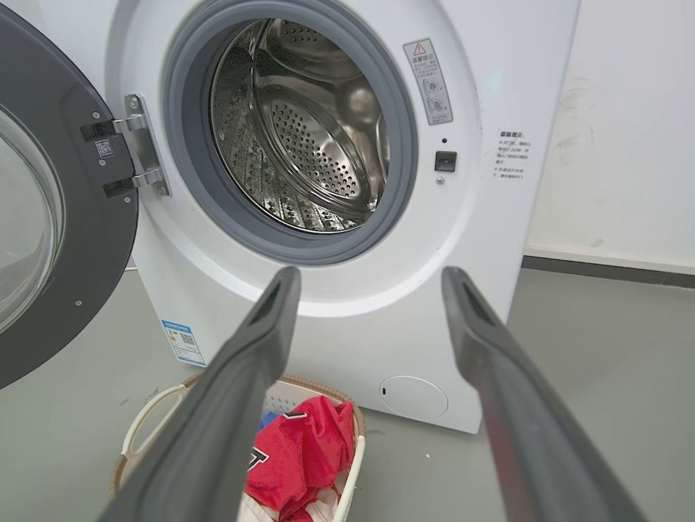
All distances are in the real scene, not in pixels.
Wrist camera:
- So how far is the spot at (x=592, y=326) from the spot at (x=431, y=185)?
- 68.8 centimetres.
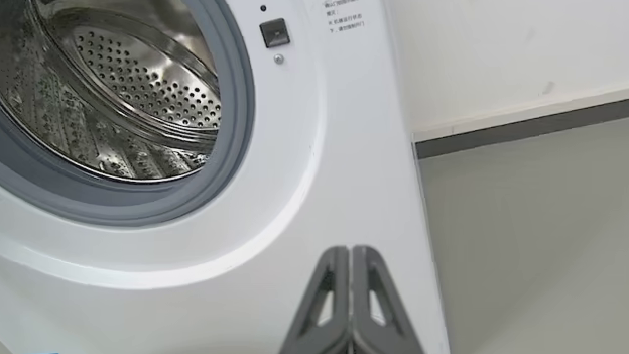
- So how far is the spot at (x=93, y=49) from the spot at (x=465, y=160)?
- 76.2 centimetres.
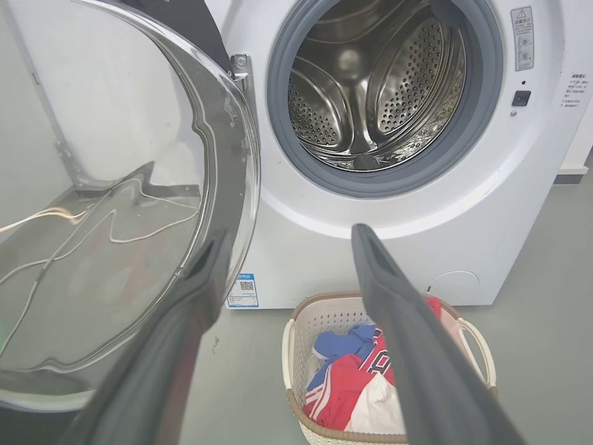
- So how far is the spot at (x=467, y=237) from the spot at (x=330, y=131)?
- 46.0 centimetres.
